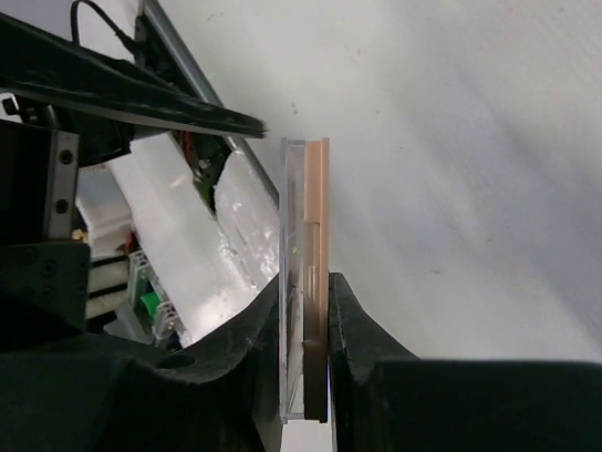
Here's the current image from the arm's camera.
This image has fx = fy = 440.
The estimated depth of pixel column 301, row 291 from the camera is 10.8 cm.
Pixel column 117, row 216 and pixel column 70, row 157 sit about 69.4 cm from each other.
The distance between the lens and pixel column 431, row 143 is 25.0 cm.
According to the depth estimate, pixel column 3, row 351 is 16.3 cm from the camera.
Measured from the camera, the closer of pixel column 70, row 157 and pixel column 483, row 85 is pixel column 70, row 157.
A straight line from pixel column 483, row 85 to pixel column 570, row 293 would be 11.4 cm long.
